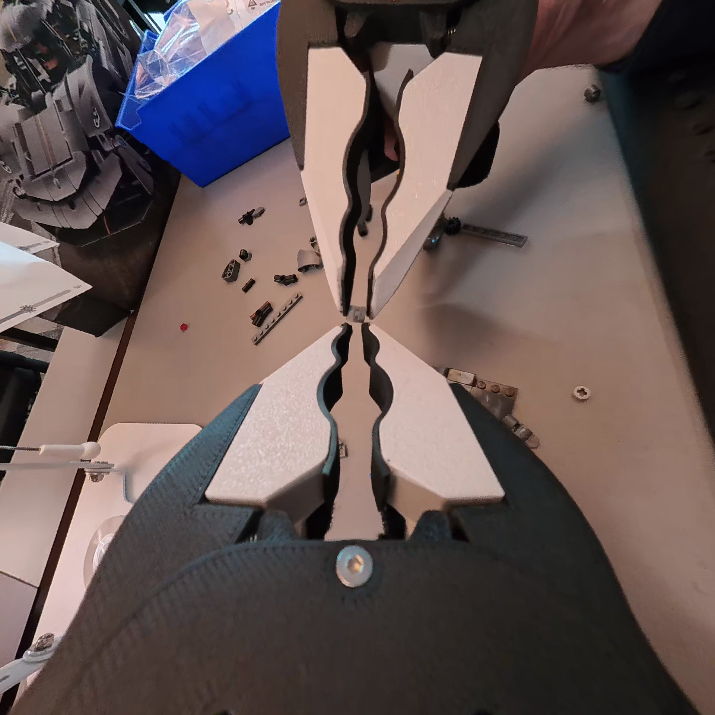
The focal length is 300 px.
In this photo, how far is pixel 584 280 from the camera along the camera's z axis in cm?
18.9

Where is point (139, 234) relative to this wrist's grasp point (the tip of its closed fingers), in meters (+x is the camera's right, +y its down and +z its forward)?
(-0.291, -0.149, 0.248)

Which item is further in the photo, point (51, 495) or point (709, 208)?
point (51, 495)

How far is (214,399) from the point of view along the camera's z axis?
284 mm

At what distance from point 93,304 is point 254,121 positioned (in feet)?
0.951

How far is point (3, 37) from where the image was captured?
11.46 inches

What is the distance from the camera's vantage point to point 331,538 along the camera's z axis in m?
0.200

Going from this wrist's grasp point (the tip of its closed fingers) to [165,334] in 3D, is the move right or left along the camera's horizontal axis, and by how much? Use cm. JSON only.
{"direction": "left", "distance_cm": 22.3}

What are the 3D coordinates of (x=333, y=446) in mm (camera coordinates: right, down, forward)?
(-6, 22, 75)

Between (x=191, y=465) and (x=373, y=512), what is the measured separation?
6.08 inches

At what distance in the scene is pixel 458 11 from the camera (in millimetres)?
103

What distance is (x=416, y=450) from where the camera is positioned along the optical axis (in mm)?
73

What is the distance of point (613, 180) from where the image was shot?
0.661ft

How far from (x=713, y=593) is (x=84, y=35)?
0.710 meters

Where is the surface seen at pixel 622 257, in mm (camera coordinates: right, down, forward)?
(163, -62, 185)

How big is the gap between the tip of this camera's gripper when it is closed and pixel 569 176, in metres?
0.200

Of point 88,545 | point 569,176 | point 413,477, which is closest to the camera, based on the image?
point 413,477

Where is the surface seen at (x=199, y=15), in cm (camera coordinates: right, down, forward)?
(-15.2, -32.9, 28.9)

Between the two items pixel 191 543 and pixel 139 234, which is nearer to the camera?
pixel 191 543

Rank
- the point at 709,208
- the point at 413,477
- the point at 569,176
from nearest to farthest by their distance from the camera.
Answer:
the point at 413,477, the point at 709,208, the point at 569,176

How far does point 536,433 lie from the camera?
0.570 feet

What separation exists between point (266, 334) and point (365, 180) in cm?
16.9

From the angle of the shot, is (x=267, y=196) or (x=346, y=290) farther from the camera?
(x=267, y=196)

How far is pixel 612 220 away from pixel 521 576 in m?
0.236

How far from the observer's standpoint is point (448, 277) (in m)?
0.228

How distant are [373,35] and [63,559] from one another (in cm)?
46.2

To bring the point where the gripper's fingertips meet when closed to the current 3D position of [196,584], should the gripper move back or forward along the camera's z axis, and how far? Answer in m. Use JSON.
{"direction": "back", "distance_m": 0.105}
